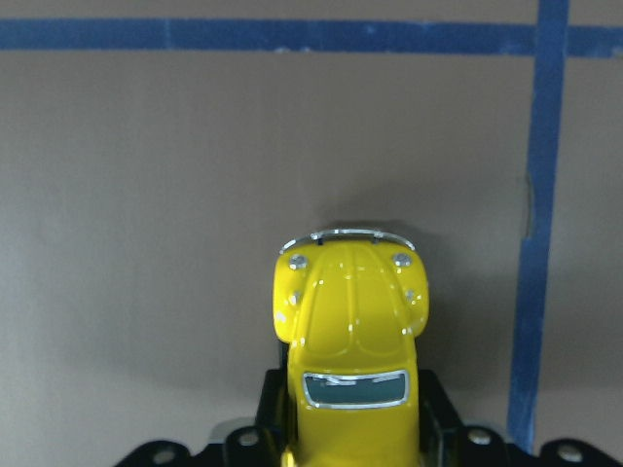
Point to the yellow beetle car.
(349, 341)

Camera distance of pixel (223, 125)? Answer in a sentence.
The camera is 14.8 cm from pixel (223, 125).

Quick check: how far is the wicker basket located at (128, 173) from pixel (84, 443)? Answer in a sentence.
The camera can't see the wicker basket from here.

